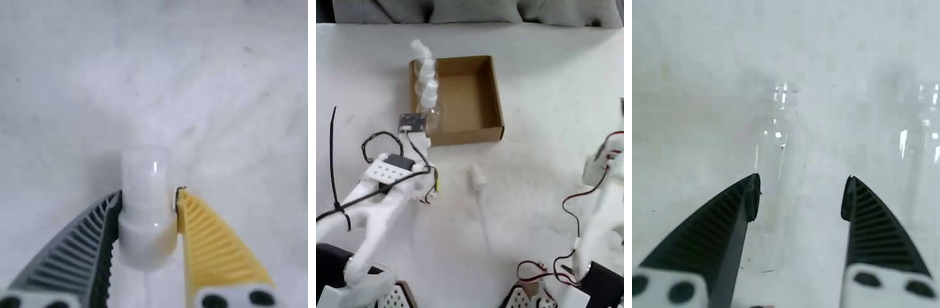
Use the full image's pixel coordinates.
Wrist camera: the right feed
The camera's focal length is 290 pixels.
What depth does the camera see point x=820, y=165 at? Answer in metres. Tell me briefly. Estimated at 0.194 metres.
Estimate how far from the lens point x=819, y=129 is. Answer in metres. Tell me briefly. Somewhere near 0.187 metres.
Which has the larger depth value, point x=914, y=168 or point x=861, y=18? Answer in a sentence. I think point x=914, y=168.
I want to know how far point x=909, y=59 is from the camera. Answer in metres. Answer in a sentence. I'd say 0.175 metres.
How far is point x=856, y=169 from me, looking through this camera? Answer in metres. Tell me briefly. Around 0.195 metres.
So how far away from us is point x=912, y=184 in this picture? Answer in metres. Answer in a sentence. I'd estimate 0.198 metres.
